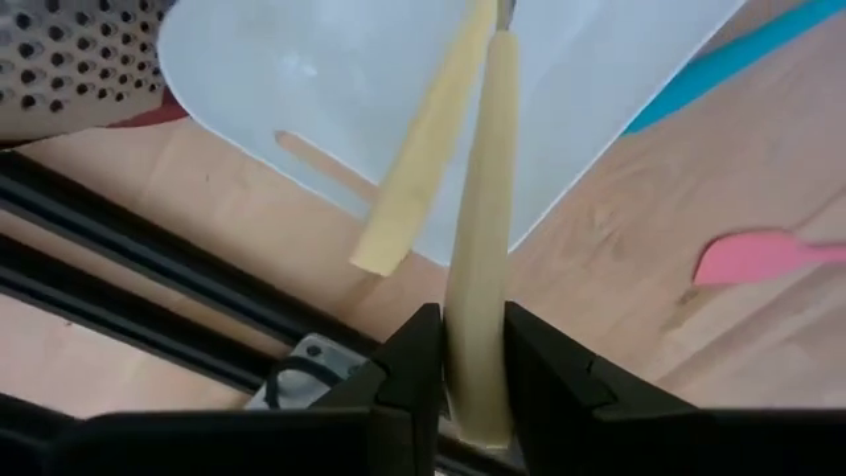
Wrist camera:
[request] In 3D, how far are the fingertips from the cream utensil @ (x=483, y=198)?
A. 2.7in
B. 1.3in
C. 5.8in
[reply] B
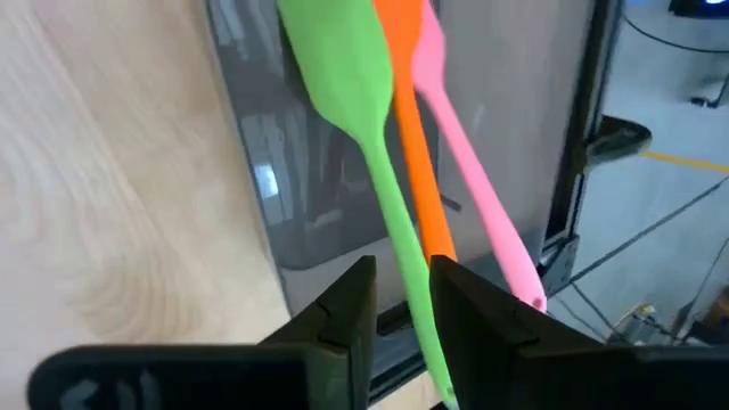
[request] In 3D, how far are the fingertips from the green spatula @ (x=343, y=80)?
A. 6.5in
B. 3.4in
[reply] B
